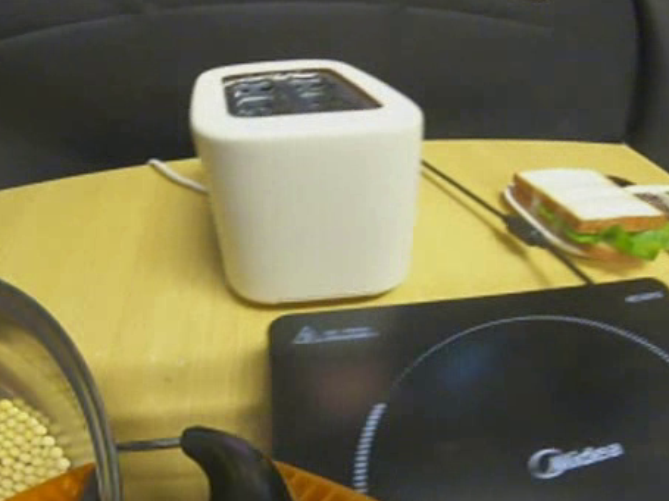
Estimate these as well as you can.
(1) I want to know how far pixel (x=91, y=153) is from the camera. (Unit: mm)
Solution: 572mm
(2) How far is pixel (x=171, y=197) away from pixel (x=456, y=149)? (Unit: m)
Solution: 0.362m
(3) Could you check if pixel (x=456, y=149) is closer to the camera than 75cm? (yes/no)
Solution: Yes
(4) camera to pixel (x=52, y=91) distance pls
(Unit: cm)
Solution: 48.0cm
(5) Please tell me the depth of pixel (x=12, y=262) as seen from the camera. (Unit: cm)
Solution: 36.7cm
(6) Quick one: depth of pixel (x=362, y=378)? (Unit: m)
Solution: 0.213m
